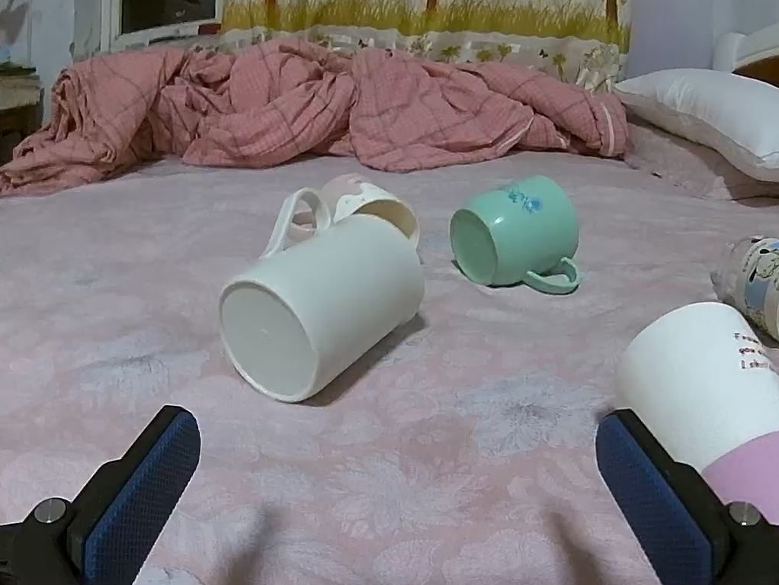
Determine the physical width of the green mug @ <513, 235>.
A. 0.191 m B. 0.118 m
B. 0.118 m
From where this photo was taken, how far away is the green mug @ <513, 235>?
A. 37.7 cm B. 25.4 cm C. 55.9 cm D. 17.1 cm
A. 37.7 cm
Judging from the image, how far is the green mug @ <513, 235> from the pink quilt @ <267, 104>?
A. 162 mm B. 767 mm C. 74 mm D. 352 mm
B. 767 mm
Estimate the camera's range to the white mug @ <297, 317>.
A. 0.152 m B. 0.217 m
B. 0.217 m
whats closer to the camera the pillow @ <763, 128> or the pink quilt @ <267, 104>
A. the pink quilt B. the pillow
B. the pillow
